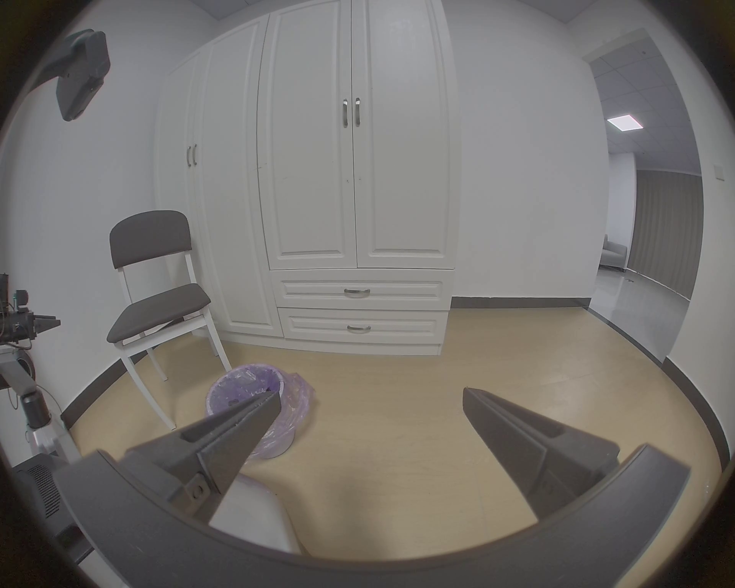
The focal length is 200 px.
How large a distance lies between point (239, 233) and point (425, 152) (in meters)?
0.840

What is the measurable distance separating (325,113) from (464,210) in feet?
3.289

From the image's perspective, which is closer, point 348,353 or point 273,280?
point 273,280

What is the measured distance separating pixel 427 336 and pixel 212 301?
3.819 feet

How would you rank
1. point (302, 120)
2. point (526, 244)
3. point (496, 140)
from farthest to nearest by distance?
point (526, 244) → point (496, 140) → point (302, 120)

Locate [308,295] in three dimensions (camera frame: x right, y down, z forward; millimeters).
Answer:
(-263, 5, 868)

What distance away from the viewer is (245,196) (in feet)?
2.350

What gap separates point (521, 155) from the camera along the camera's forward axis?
962mm

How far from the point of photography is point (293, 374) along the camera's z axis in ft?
1.979

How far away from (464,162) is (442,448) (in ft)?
4.861

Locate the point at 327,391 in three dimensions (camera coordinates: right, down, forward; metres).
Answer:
(-0.164, 0.398, 0.764)

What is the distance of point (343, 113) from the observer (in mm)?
570

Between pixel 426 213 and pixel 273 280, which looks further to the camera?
pixel 273 280

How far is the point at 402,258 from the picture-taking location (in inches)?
30.16

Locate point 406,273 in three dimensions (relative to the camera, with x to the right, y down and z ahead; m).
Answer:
(0.156, -0.084, 0.784)

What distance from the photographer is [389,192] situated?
2.225 ft

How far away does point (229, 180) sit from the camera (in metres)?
0.691

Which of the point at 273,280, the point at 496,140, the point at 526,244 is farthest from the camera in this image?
the point at 526,244

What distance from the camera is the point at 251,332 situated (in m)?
0.992

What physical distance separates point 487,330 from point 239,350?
4.897 feet

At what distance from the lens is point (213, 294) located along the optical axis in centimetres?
92.6

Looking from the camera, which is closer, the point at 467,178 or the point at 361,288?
the point at 361,288

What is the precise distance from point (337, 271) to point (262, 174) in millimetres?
520
